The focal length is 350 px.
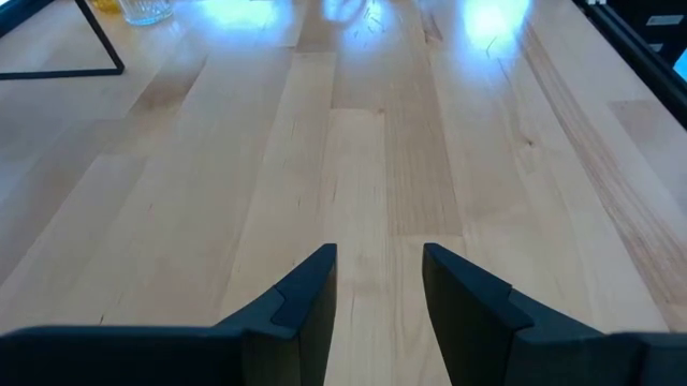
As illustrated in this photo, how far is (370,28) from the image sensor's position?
394mm

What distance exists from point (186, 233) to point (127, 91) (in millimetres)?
200

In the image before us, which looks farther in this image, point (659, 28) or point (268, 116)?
point (659, 28)

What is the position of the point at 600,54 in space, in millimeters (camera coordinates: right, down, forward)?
(250, -141, 339)

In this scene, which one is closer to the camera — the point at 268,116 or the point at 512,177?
the point at 512,177

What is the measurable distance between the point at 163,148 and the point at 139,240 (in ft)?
0.290

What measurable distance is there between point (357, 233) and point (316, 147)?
0.283 ft

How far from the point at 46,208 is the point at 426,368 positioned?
0.272 meters

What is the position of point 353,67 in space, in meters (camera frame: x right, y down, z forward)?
(0.007, -0.128, 0.343)

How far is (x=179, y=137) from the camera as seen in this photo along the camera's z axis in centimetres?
28.6

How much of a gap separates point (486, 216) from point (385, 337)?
4.01 inches

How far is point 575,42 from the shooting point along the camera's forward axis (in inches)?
14.03

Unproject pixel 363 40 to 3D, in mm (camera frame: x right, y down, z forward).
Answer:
(18, -170, 376)

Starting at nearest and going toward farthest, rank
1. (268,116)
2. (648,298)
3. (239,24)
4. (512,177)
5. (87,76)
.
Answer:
(648,298) < (512,177) < (268,116) < (87,76) < (239,24)

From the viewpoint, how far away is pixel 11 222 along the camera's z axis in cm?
23.6

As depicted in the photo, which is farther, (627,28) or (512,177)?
(627,28)

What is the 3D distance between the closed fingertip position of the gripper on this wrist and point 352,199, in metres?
0.127

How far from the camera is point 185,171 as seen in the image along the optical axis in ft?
0.853

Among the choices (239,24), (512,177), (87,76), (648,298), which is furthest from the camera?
(239,24)

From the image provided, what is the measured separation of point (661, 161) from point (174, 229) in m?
0.341

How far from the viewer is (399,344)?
17.4 cm

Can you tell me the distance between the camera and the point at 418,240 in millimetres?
212

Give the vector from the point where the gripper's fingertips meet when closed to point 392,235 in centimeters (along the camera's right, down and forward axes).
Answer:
(1.8, 0.5, 10.6)

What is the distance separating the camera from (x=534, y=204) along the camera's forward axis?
0.226 meters

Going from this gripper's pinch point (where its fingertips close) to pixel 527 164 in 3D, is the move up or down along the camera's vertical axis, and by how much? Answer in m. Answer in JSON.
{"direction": "up", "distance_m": 0.042}

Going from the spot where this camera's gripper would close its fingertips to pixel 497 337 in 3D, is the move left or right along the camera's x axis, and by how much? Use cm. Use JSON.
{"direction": "right", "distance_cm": 1.8}

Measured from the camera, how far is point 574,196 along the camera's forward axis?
0.228 m
